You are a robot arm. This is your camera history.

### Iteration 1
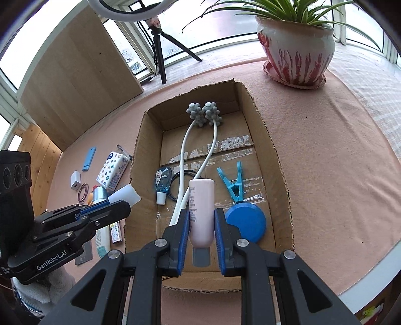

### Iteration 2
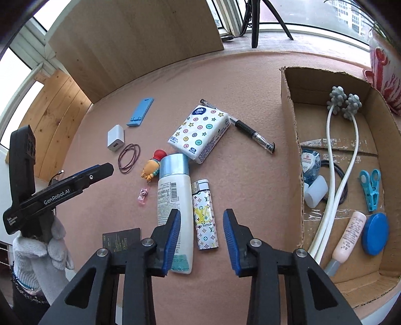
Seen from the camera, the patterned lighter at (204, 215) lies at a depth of 168mm.
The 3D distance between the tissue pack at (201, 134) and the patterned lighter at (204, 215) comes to 98mm.
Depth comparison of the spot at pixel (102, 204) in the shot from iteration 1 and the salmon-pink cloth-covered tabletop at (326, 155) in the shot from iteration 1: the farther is the salmon-pink cloth-covered tabletop at (326, 155) in the shot from iteration 1.
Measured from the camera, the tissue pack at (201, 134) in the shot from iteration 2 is 188mm away.
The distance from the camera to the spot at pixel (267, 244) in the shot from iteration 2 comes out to 72mm.
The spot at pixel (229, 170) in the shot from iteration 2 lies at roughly 188mm from the camera.
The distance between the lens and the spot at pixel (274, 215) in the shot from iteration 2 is 151mm.
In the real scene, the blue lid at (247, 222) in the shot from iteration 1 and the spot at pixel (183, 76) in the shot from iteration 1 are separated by 428mm, point to point.
